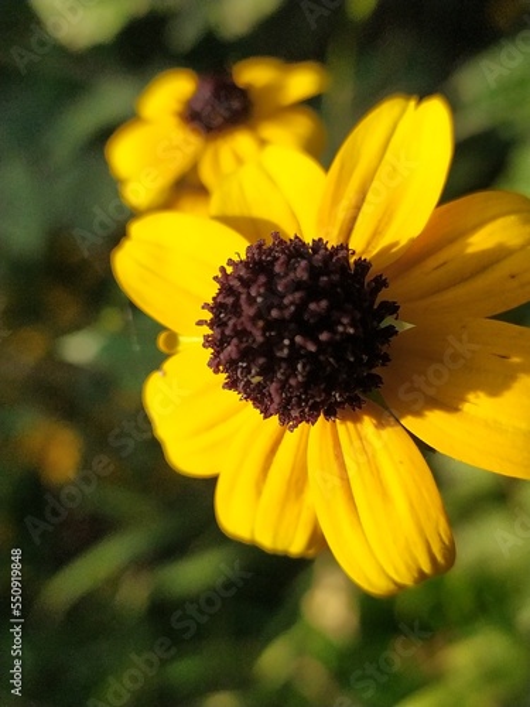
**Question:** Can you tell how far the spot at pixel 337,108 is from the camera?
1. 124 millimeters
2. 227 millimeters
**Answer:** 1.

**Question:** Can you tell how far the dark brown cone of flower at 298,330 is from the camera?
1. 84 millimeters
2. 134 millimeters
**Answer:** 1.

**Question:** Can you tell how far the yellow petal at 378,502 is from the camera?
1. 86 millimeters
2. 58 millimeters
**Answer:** 1.

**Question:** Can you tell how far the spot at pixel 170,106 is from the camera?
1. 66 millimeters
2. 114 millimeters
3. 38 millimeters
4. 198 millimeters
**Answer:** 2.

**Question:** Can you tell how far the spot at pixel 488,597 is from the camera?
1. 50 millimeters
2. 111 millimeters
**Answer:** 2.

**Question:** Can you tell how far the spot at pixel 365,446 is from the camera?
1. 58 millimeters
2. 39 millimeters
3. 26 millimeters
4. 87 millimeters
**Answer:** 4.

